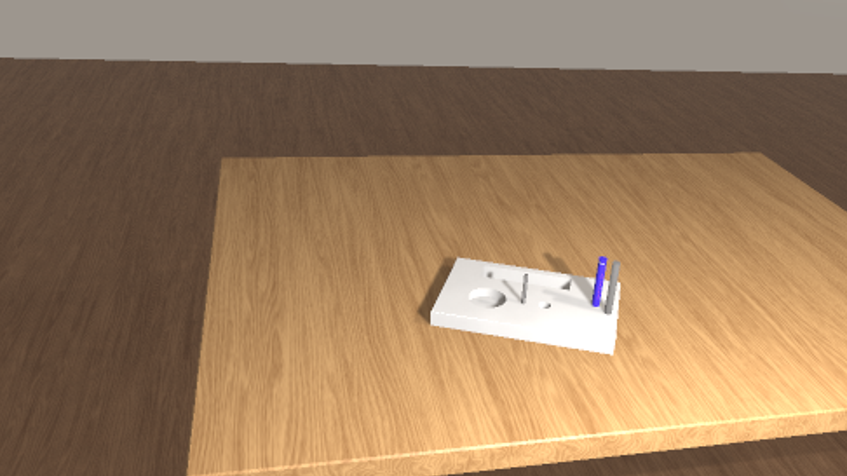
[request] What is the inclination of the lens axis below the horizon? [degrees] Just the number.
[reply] 26
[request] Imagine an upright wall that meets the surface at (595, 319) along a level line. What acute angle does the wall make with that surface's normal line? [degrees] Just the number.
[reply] 1
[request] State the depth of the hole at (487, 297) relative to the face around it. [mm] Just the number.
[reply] 11
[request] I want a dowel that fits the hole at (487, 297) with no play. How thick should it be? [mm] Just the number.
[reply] 43
